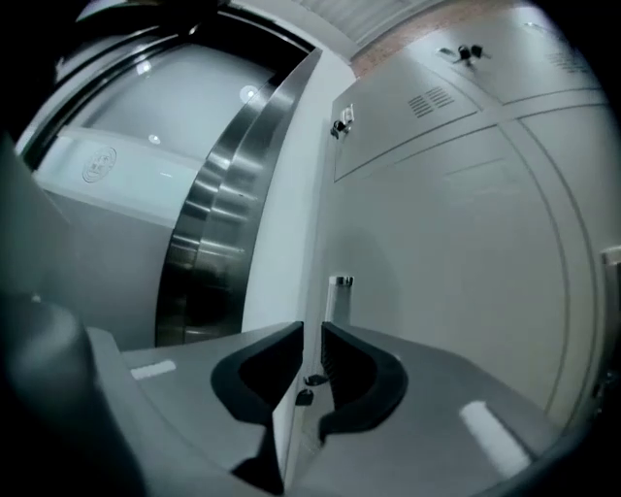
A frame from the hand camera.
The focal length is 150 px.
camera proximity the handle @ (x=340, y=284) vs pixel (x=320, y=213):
handle @ (x=340, y=284)
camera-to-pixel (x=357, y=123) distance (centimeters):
25.4
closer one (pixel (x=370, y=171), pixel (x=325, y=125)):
pixel (x=370, y=171)
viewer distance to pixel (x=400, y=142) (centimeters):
16.2
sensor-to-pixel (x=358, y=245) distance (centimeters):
18.1
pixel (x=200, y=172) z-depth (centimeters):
17.4
